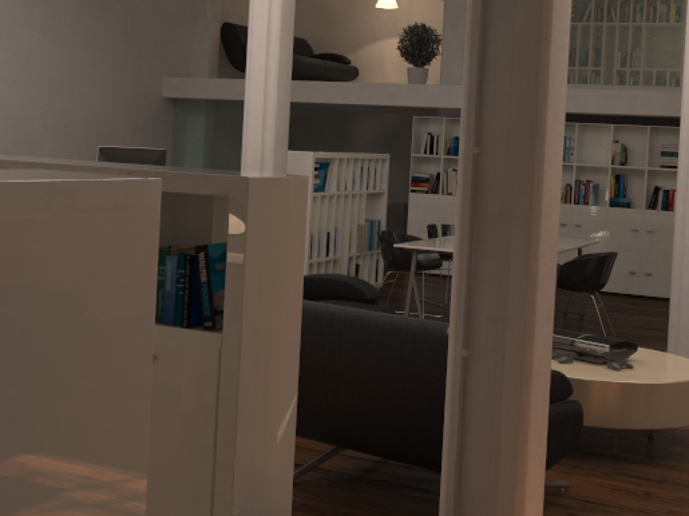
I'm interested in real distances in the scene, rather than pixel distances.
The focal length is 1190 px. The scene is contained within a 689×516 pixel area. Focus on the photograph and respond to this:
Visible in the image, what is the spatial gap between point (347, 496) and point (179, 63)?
14605mm

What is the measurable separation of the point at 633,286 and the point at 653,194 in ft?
4.50

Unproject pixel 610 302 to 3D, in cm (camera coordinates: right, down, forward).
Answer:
(368, 61, 1671)

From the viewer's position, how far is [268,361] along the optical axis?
16.4 ft

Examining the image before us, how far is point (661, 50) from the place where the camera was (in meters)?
17.7

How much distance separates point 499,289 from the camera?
5.55m

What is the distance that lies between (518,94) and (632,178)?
41.8 feet

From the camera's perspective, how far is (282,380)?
515 centimetres

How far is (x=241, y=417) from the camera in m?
4.84

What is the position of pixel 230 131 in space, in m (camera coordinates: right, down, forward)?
(-1.94, -2.15, 20.06)

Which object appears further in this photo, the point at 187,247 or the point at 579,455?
the point at 579,455

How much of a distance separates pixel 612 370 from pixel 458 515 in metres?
3.02

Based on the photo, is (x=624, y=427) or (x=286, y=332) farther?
(x=624, y=427)

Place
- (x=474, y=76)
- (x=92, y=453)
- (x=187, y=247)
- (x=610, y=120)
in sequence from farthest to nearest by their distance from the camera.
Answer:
(x=610, y=120) → (x=474, y=76) → (x=187, y=247) → (x=92, y=453)

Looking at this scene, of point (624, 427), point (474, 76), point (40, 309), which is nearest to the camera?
point (40, 309)

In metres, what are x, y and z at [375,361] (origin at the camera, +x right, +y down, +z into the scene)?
(0.17, 0.56, 6.54)

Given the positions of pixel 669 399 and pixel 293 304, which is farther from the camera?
pixel 669 399

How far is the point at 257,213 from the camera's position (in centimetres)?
480

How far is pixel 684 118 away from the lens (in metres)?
11.3

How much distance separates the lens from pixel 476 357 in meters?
5.62

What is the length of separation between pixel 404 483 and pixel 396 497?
32 cm

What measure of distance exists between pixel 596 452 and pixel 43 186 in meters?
5.78

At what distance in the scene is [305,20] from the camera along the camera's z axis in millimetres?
24229
